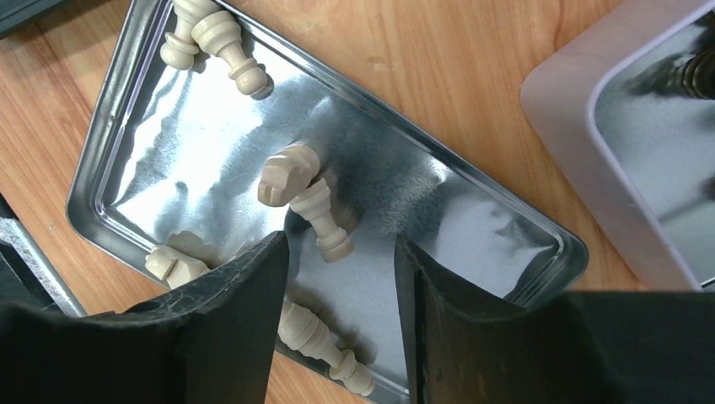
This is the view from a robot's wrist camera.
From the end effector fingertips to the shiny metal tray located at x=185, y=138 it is 8 centimeters.
